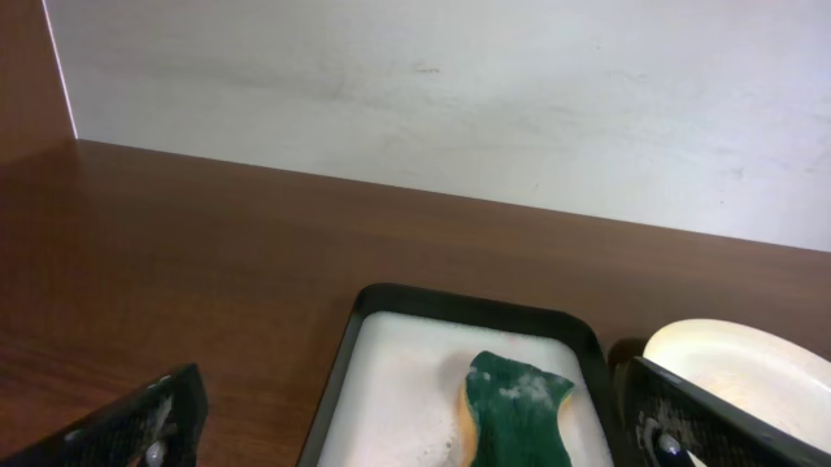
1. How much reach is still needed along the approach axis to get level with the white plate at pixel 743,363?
~18.9 centimetres
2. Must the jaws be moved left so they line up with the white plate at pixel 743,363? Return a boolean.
false
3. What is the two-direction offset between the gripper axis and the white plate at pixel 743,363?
26.6 centimetres right; 17.2 centimetres down
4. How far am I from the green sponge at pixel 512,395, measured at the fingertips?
~19.2 centimetres
